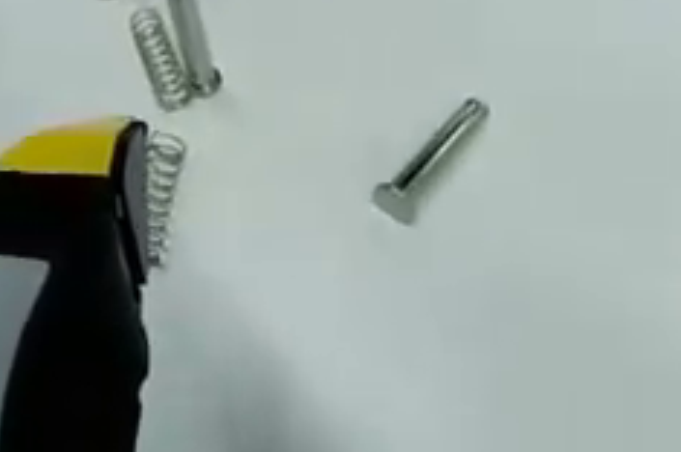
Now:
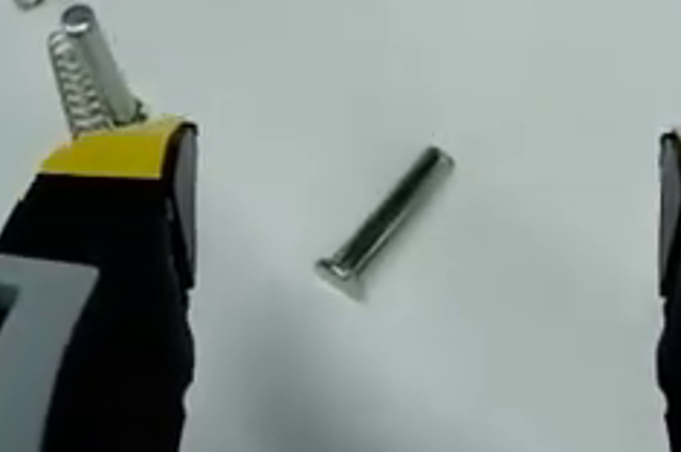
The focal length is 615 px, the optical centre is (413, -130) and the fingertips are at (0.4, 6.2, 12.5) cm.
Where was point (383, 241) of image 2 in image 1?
[430, 168]
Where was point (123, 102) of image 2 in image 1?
[204, 68]
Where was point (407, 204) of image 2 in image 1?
[450, 139]
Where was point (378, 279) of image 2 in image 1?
[426, 201]
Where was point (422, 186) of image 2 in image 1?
[463, 127]
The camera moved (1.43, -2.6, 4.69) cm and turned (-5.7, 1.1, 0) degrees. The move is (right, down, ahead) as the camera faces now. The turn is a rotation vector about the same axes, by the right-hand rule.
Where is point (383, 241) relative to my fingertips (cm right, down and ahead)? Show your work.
Match in image 1: (430, 168)
Lens distortion: too large to triangulate
Depth by eye ≈ 16.4 cm
Right of the camera ≈ -0.9 cm
Down from the camera ≈ 11.4 cm
From the fingertips = (right, down, depth) - fingertips = (-0.9, 11.4, 16.4) - (0.4, 6.2, 12.5) = (-1.3, 5.2, 3.9) cm
Would the fingertips close on that exact spot? no
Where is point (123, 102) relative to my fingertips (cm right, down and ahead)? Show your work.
Match in image 1: (204, 68)
Lens distortion: too large to triangulate
Depth by eye ≈ 18.8 cm
Right of the camera ≈ -10.2 cm
Down from the camera ≈ 8.2 cm
From the fingertips = (right, down, depth) - fingertips = (-10.2, 8.2, 18.8) - (0.4, 6.2, 12.5) = (-10.6, 2.0, 6.3) cm
Would the fingertips close on that exact spot? no
